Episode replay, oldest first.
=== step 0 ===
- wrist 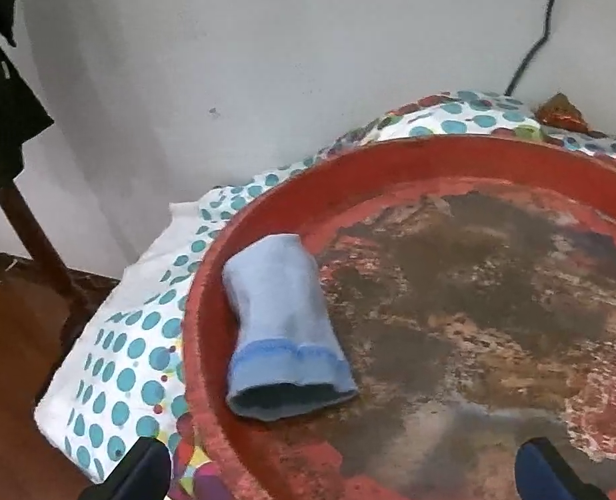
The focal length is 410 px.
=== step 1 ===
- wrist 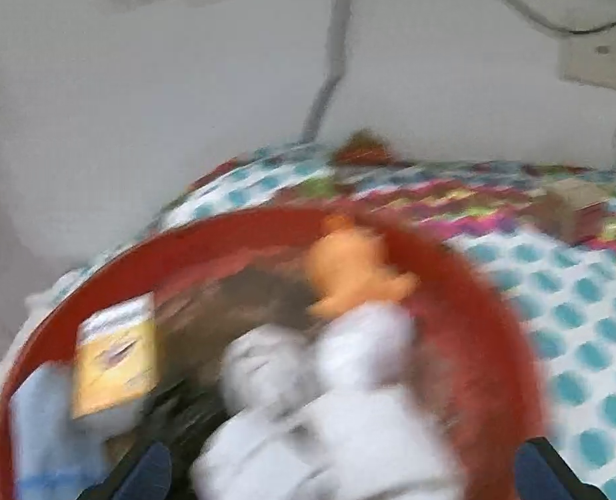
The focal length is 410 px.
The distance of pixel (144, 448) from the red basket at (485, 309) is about 0.197 m.
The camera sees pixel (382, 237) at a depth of 0.297 m.
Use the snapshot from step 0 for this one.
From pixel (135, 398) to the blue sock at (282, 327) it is 0.255 m.
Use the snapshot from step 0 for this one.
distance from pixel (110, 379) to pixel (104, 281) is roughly 1.000 m
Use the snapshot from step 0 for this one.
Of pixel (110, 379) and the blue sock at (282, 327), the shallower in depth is the blue sock at (282, 327).
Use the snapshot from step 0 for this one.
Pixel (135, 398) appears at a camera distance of 0.347 m.
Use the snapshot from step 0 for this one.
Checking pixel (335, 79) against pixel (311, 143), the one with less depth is pixel (335, 79).
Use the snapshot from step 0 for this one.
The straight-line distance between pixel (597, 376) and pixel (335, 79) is 0.477 m.
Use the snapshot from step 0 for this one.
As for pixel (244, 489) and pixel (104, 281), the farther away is pixel (104, 281).
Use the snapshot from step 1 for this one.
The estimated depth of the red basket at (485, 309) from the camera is 0.221 m.
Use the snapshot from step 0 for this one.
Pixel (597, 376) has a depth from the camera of 0.160 m.
